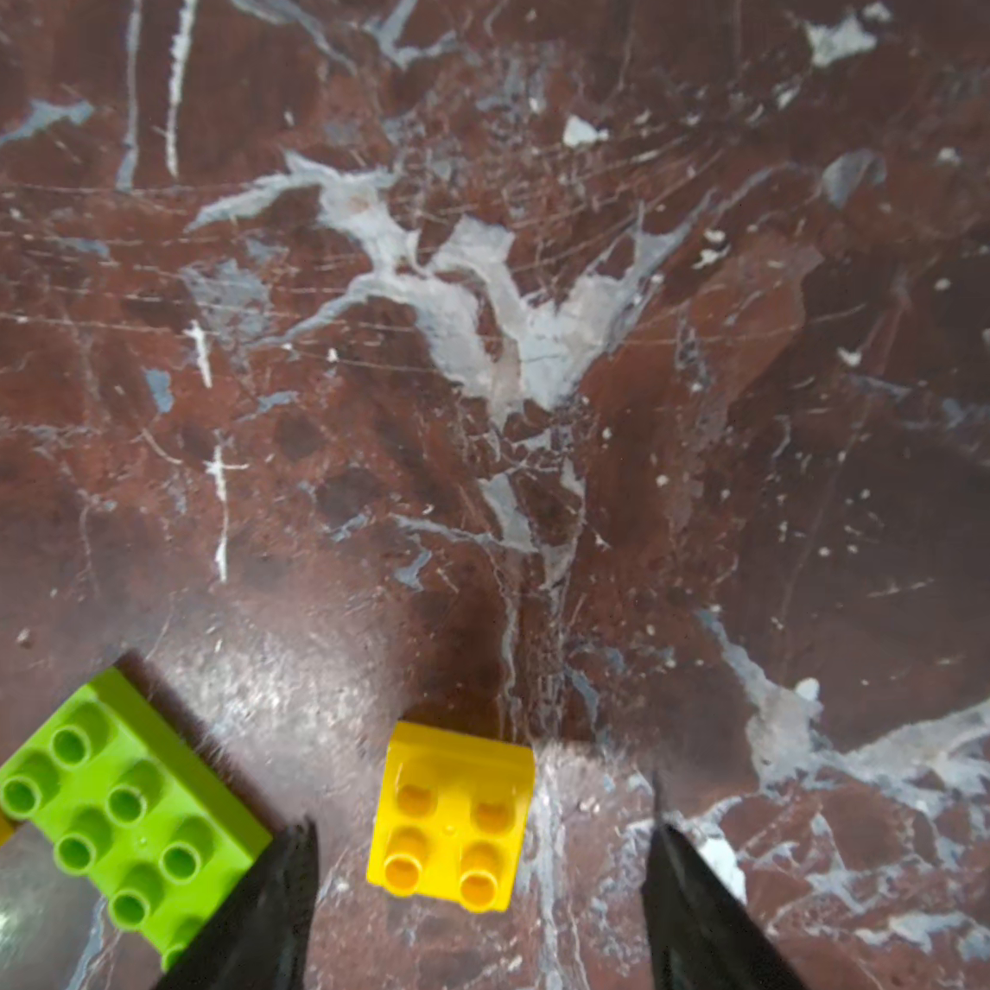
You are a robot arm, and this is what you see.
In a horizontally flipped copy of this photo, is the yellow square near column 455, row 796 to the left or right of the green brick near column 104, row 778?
Left.

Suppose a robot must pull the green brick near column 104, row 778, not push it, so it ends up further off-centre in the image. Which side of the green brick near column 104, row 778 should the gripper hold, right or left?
Left.

